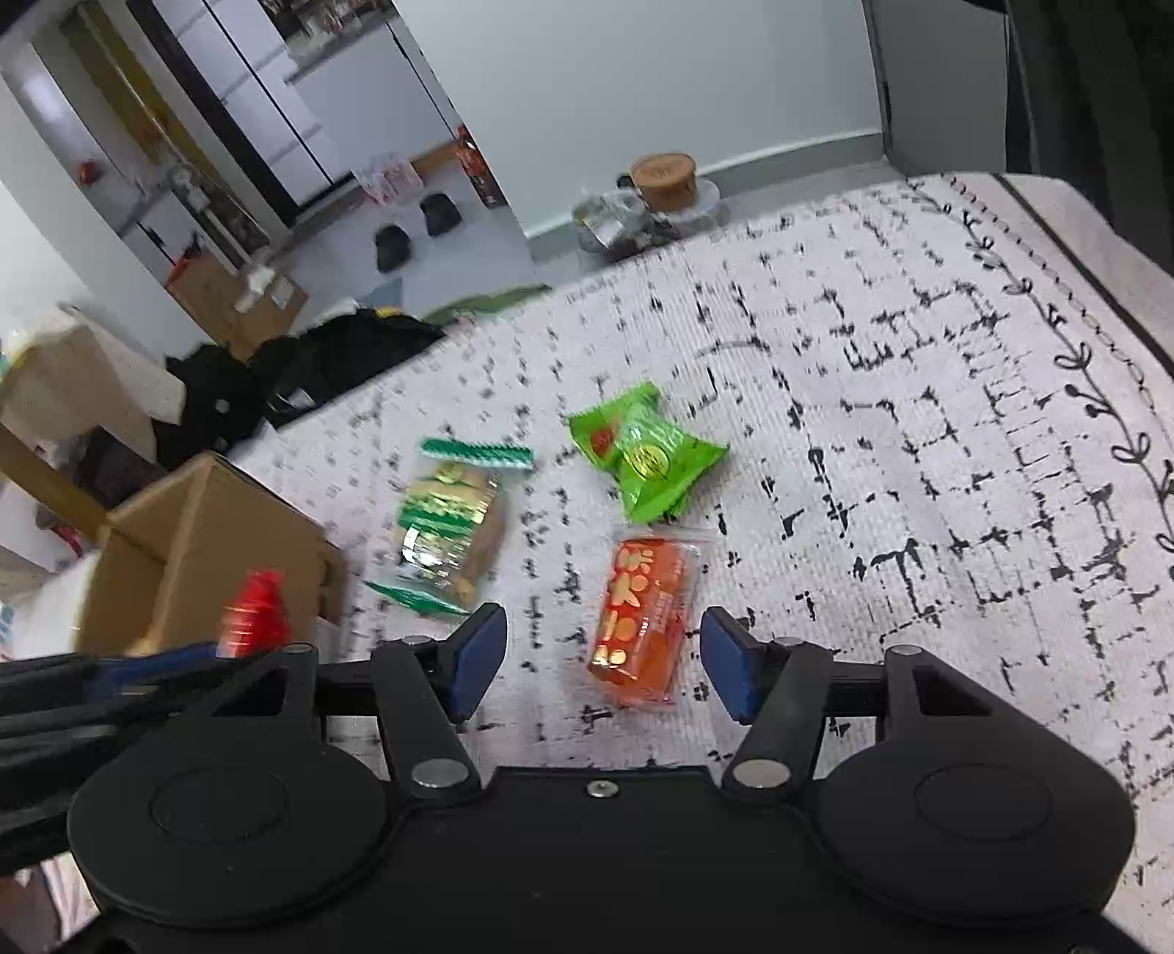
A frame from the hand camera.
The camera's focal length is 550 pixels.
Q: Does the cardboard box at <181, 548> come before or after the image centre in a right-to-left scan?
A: After
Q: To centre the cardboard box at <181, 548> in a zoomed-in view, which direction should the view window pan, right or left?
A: Left
